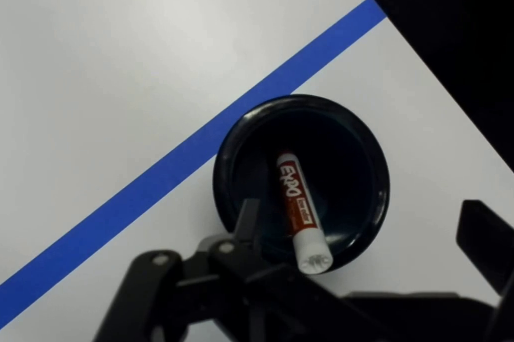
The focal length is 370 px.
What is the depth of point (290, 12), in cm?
31.8
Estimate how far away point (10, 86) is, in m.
0.27
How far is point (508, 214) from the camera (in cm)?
33.8
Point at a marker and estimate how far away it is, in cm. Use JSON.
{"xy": [301, 209], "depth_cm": 21.5}
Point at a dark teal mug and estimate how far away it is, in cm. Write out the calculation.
Pixel: (381, 189)
Edges: (230, 129), (377, 233)
Size in pixels = √((377 − 230)² + (233 − 129)²) = 180 px
Physical size ≈ 10.4 cm
Distance = focal length × physical size ÷ size in pixels = 370 × 10.4 ÷ 180 = 21.4 cm
